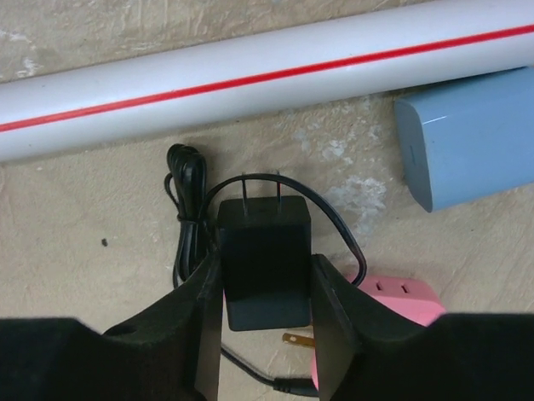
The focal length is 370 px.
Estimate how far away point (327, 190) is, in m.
0.155
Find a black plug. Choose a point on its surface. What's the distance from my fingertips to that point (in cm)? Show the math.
Where the fingertips would meet: at (269, 267), depth ~ 14.8 cm
Black plug: at (263, 223), depth ~ 12.8 cm
Forward = object depth - fingertip depth = 12.8 - 14.8 = -2.0 cm
Right of the fingertips ~ -0.2 cm
Down from the fingertips ~ -1.8 cm
Distance = sqrt(forward**2 + right**2 + down**2) = sqrt((-2.0)**2 + (-0.2)**2 + (-1.8)**2) = 2.7 cm
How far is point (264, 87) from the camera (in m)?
0.115
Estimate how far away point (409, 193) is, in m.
0.157
